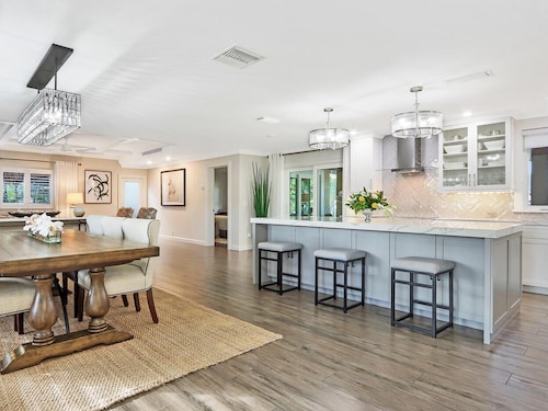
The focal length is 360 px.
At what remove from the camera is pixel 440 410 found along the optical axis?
2.01 meters

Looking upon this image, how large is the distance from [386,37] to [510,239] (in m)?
2.18

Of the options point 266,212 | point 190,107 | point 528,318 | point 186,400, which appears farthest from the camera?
point 266,212

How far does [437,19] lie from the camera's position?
248 centimetres

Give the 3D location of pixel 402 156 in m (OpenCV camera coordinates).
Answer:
(2.14, -0.83, 6.12)

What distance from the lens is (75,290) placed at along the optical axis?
11.3ft

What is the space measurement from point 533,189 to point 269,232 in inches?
149

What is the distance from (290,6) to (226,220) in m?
8.34

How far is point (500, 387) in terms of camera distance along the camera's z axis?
2281mm

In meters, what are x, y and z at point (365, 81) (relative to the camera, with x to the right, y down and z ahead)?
(0.94, -1.28, 3.74)

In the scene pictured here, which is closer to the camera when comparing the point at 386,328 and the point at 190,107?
the point at 386,328

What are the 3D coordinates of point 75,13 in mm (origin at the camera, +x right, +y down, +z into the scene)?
(-1293, -1246, 2242)

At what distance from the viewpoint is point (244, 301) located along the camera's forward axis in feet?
13.2

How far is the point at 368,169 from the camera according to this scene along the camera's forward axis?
6.46 m

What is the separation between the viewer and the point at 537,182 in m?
5.26

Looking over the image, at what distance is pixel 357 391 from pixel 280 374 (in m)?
0.50

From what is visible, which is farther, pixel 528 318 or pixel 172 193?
pixel 172 193

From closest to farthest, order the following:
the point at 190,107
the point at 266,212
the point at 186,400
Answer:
the point at 186,400 → the point at 190,107 → the point at 266,212

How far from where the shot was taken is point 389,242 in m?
3.83

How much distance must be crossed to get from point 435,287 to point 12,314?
3.18 meters

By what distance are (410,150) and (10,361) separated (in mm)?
5798

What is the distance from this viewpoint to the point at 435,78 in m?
3.64

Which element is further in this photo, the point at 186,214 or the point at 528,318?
the point at 186,214
